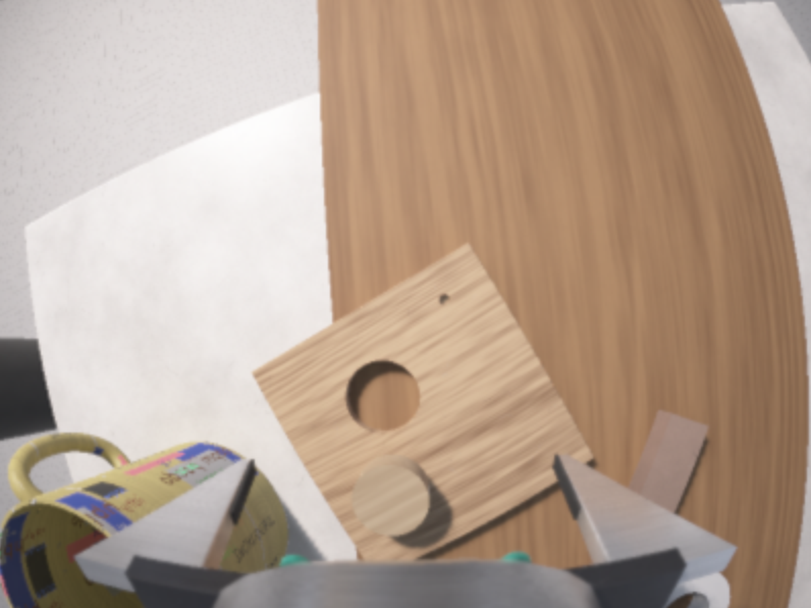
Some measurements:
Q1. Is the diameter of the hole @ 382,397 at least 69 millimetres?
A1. no

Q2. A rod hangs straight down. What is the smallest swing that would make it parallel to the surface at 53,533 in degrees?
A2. 0°

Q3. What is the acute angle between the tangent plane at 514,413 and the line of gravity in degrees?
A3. 90°

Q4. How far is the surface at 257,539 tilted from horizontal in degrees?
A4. 90°

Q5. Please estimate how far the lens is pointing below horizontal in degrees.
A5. 85°

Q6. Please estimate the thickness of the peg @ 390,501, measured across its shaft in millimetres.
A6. 33 millimetres

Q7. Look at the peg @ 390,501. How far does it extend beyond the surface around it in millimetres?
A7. 19 millimetres

